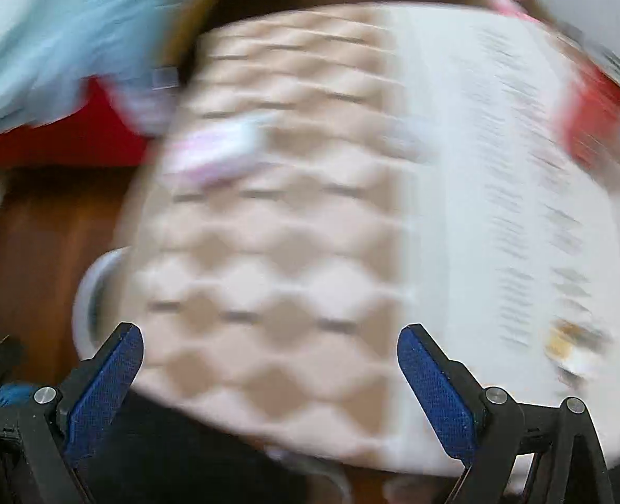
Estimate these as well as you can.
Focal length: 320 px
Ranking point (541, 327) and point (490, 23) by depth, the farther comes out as point (490, 23).
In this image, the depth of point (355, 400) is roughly 22.4 centimetres.
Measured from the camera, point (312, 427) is 22.3 centimetres away.
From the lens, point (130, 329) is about 9.4 centimetres away.
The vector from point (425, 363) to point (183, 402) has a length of 23.5 centimetres.
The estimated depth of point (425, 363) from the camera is 9.4 centimetres.
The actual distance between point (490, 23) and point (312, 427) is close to 52.0 centimetres.
